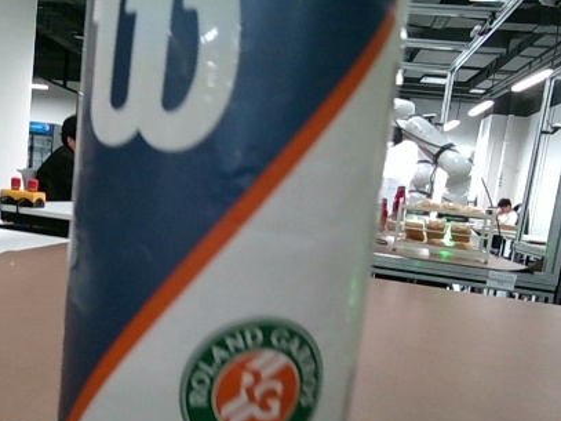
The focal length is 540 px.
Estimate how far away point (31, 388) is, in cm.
37.3
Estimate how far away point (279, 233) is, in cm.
9.4
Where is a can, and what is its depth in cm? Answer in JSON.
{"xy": [241, 39], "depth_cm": 8.7}
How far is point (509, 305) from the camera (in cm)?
96.4
